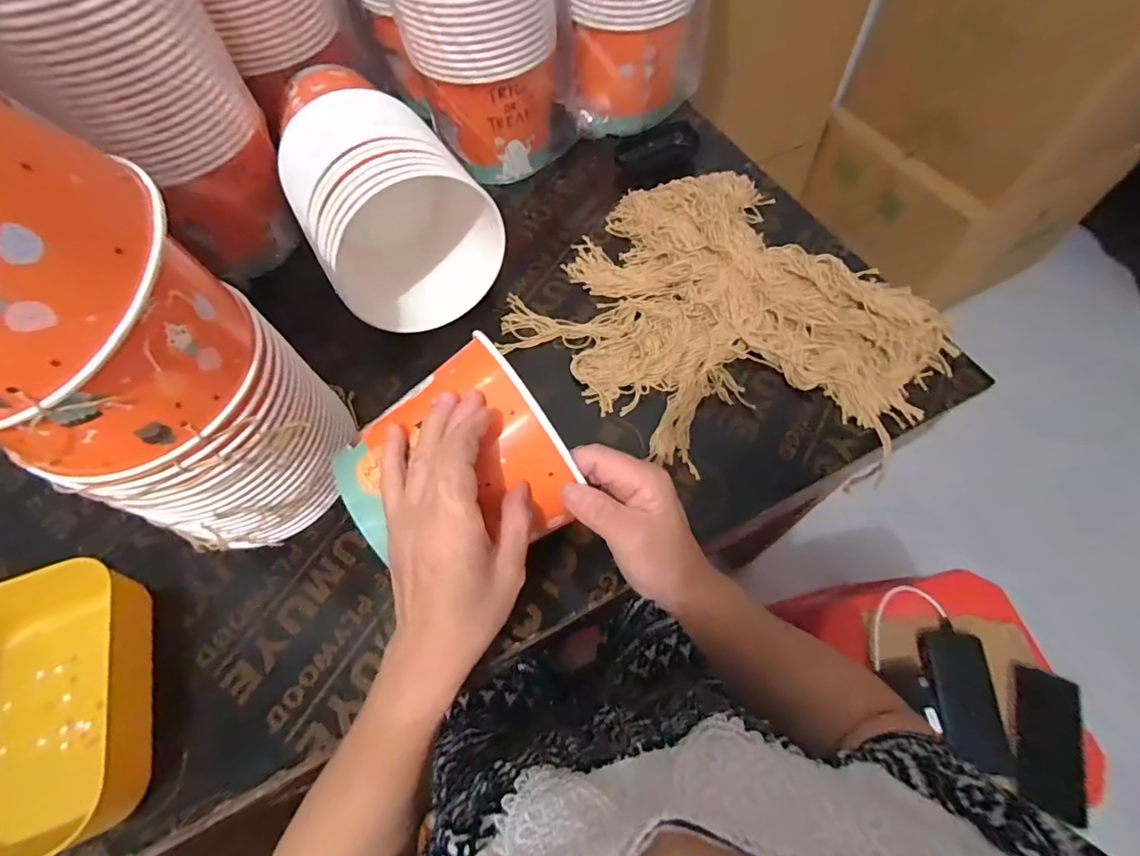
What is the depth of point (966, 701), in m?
0.630
